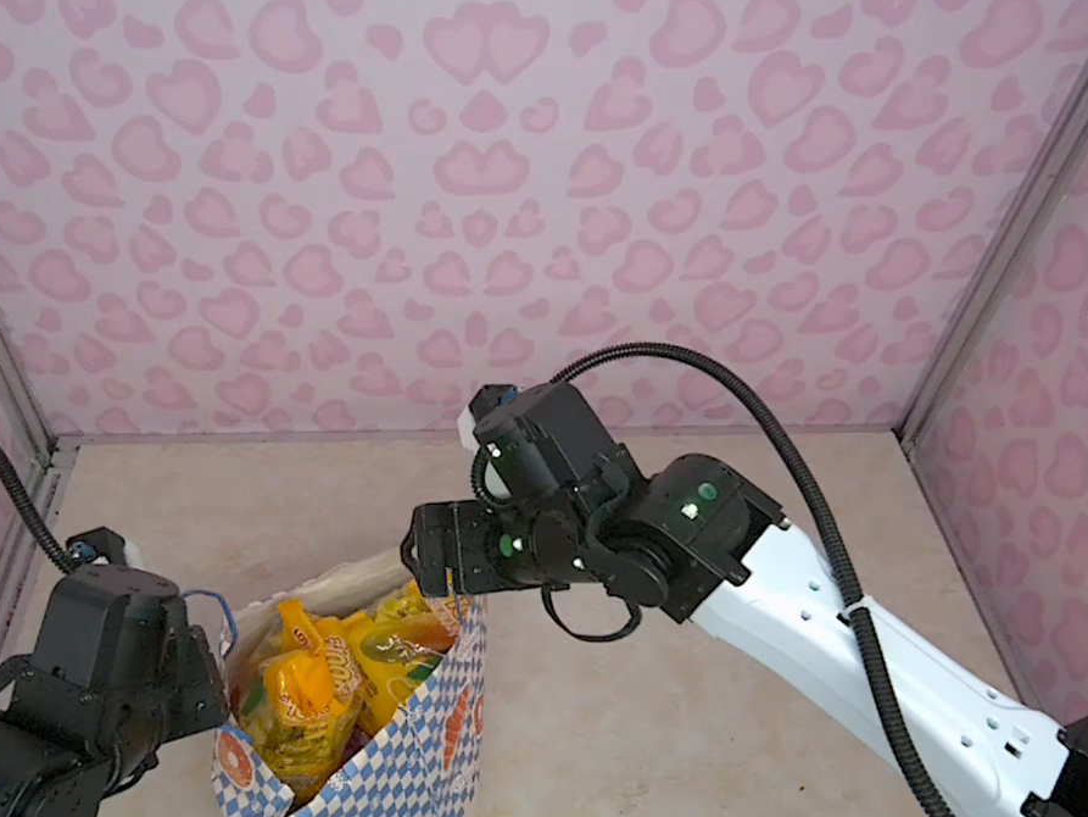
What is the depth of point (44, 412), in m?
1.222
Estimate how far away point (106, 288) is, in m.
1.079
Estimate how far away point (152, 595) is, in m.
0.489
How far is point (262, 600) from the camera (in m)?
0.746
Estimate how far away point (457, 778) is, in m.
0.795
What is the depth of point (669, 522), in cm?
48.1
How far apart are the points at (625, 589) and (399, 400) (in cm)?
75.8
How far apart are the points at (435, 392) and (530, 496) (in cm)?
69.1
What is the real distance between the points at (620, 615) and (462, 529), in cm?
48.2
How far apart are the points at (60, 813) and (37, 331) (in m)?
0.834
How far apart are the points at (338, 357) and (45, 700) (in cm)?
75.8
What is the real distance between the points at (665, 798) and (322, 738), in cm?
40.3
